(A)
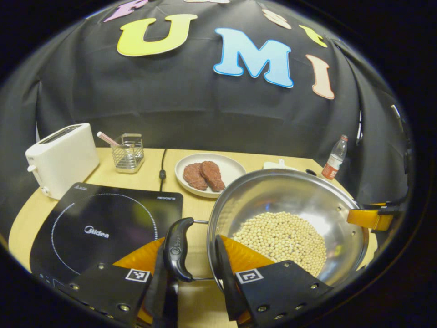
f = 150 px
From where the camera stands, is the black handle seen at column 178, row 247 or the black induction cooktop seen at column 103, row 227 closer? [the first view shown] The black handle.
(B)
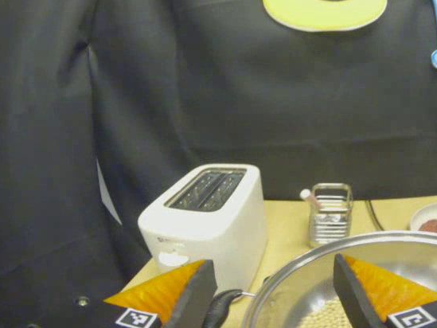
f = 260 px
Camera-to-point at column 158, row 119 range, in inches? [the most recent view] 27.2 inches.
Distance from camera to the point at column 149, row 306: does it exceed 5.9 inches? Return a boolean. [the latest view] False
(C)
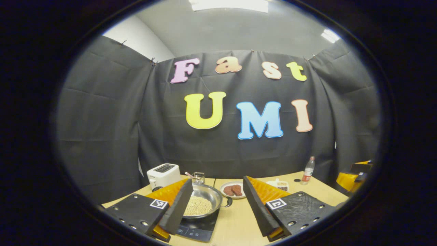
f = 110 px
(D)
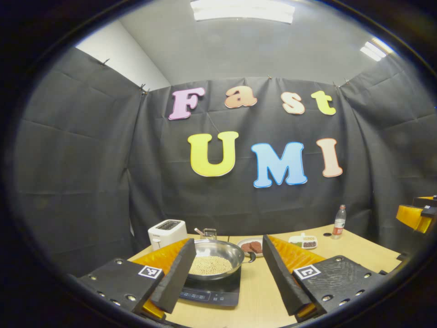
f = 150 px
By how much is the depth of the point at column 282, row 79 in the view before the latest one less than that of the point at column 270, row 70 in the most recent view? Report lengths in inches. 41.3 inches.
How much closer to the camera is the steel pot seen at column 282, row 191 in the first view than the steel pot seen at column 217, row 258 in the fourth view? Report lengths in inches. 10.1 inches.
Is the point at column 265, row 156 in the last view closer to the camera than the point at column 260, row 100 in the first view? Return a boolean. False
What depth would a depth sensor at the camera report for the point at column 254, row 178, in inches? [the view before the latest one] 30.8 inches.
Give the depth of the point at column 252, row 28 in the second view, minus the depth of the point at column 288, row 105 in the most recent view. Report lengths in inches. -18.3 inches.
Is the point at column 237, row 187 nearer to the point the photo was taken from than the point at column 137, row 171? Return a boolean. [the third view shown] True
